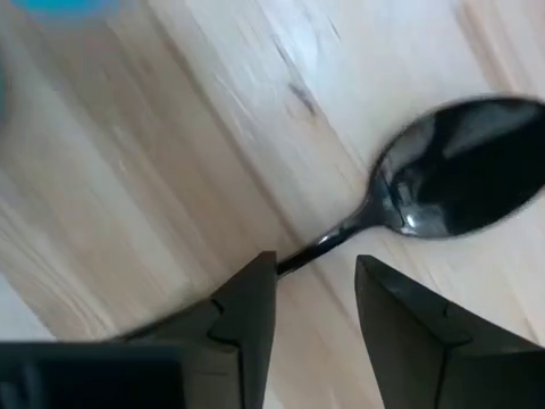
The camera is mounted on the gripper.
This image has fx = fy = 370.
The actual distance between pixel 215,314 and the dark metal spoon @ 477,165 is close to 0.09 m.
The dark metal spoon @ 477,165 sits 0.11 m from the camera.
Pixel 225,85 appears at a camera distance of 0.11 m.
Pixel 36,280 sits 0.11 m from the camera.
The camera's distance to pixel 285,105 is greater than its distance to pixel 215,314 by 0.04 m.
